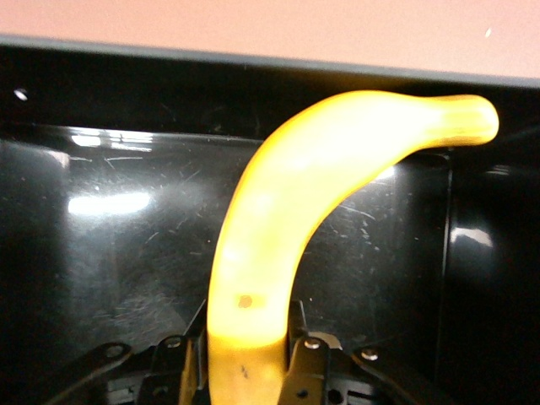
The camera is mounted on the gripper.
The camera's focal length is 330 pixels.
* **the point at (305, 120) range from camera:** 11 centimeters
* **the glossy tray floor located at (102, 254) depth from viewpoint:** 21 centimeters
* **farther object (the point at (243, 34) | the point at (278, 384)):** The point at (243, 34)
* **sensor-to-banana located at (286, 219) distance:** 11 centimeters
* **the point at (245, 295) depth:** 12 centimeters
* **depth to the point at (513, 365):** 17 centimeters
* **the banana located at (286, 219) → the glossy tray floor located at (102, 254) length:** 15 centimeters
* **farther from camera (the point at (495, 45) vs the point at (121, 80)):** The point at (495, 45)
